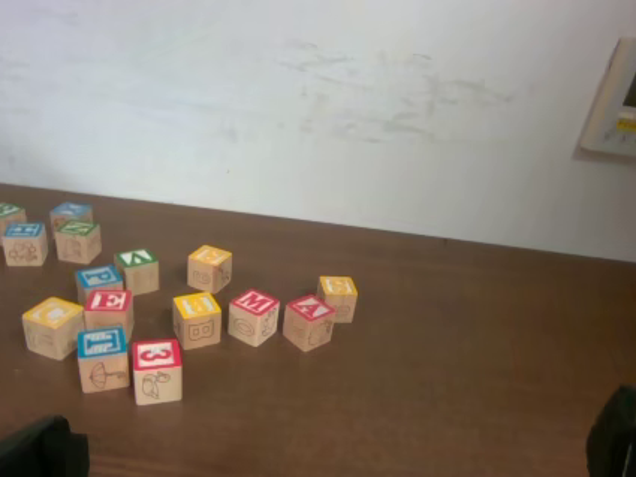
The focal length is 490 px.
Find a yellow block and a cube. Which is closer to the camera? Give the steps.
Yellow block: pixel (195, 305), depth ≈ 38.2 cm
Cube: pixel (159, 368), depth ≈ 31.6 cm
Comparison: 31.6 < 38.2
Closer to the camera: cube
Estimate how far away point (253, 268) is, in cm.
50.7
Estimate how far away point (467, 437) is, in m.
0.34
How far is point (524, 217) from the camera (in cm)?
63.3
